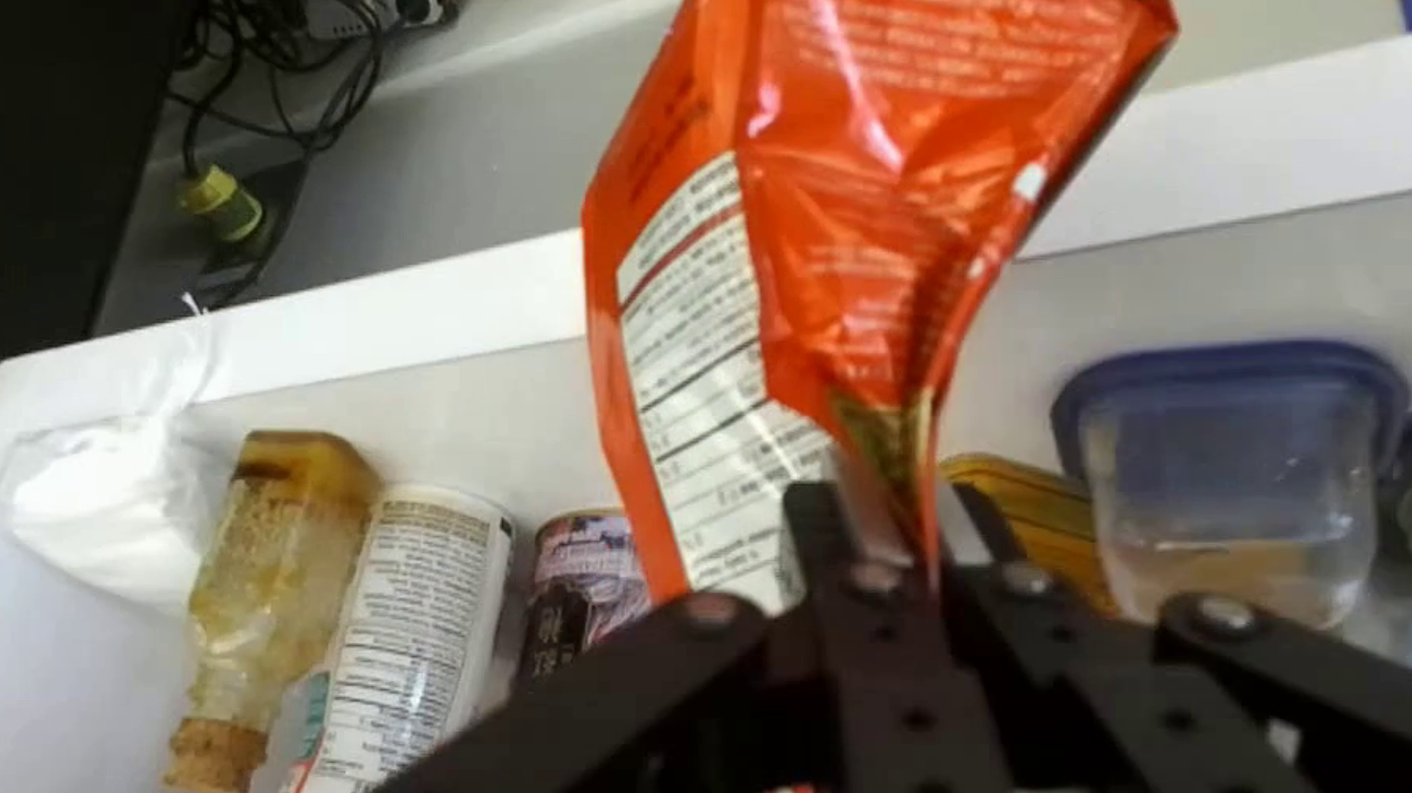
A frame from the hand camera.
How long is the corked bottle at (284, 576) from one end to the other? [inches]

4.7in

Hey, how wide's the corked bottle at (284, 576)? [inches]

1.9in

